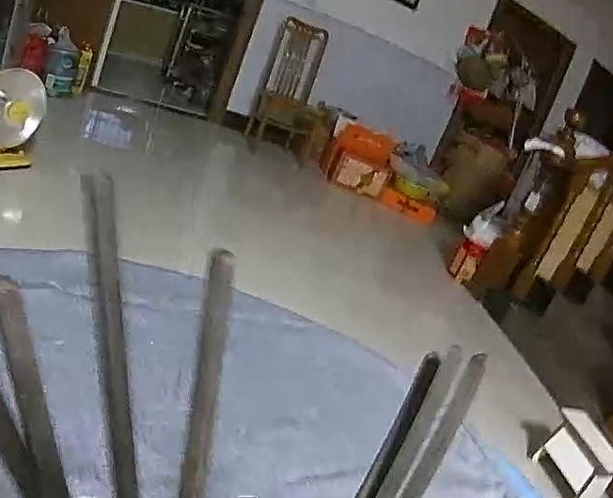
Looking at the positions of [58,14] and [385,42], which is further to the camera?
[385,42]

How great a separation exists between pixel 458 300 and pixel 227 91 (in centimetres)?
243.2

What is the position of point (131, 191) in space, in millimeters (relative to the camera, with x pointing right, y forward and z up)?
(-785, 2544, 278)

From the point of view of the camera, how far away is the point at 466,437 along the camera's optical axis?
561 millimetres

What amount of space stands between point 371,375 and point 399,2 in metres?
4.39

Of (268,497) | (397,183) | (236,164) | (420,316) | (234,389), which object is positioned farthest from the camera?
(397,183)

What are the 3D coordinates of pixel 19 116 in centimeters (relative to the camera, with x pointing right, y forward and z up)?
(-114.9, 215.3, 60.3)

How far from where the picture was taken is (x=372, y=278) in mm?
2753

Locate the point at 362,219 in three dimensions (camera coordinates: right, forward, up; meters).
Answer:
(0.355, 3.632, 0.191)

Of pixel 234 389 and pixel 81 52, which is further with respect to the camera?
pixel 81 52

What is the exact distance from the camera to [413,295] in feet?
9.19

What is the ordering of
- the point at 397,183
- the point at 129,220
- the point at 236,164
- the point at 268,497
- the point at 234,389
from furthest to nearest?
the point at 397,183 > the point at 236,164 > the point at 129,220 > the point at 234,389 > the point at 268,497

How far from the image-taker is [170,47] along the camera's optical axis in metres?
4.58

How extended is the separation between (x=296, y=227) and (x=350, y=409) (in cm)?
245.8

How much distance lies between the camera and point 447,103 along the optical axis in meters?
4.74

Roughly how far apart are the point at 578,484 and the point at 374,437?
5.170ft

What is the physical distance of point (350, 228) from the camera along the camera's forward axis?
131.04 inches

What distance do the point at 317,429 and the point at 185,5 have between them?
4564 mm

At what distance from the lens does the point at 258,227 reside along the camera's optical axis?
2.75 meters

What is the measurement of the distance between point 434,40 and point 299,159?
1.59m

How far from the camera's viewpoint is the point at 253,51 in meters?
4.27

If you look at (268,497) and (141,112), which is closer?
(268,497)

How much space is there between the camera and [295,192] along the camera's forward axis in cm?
354.3
